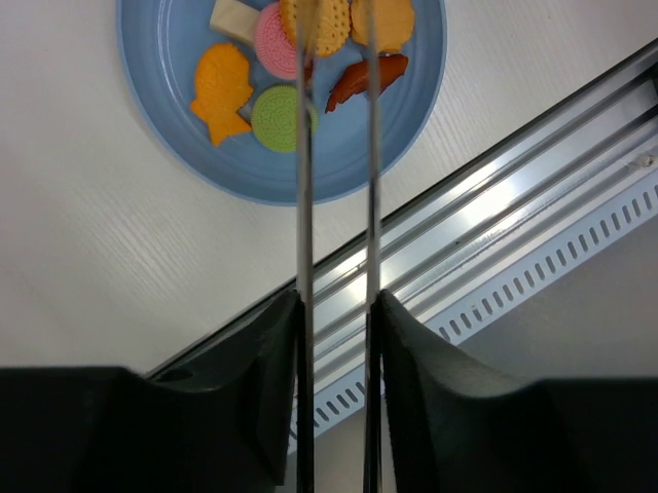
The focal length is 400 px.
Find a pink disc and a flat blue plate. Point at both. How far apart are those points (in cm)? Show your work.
Pink disc: at (276, 42), depth ≈ 24.6 cm
Flat blue plate: at (166, 92), depth ≈ 25.1 cm
Difference across the image ≈ 7.6 cm
Depth difference = 25.1 − 24.6 = 0.5 cm
Total distance = √(difference across the image² + depth difference²) = √(7.6² + 0.5²) = 7.6 cm
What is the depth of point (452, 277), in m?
0.34
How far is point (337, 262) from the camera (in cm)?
32.1
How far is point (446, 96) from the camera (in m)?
0.29
